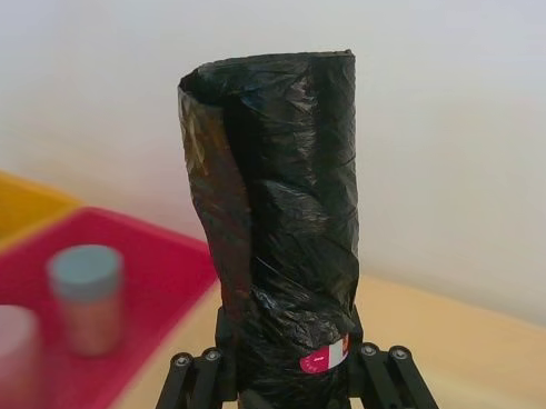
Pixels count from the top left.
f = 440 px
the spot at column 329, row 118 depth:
0.10 meters
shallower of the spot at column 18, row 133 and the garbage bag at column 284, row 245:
The garbage bag at column 284, row 245
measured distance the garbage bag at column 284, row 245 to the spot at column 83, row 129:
0.44 meters
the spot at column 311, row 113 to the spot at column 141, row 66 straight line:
0.35 meters
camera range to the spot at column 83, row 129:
0.48 meters
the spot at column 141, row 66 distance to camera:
0.40 meters
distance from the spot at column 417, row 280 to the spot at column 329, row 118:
0.29 meters
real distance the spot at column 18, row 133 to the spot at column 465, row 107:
0.52 meters
